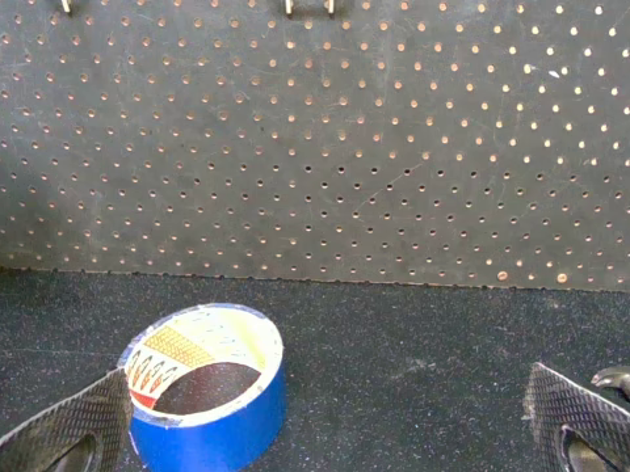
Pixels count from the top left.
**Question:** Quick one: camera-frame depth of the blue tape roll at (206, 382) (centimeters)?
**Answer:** Roughly 28.4cm

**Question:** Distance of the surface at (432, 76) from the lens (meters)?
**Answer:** Roughly 0.296m

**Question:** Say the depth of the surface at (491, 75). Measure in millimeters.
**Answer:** Roughly 292mm

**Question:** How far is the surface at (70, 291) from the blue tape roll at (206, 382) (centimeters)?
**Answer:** Roughly 17.0cm

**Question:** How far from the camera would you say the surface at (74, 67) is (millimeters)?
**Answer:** Roughly 318mm

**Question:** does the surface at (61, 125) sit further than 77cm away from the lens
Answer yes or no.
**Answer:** No

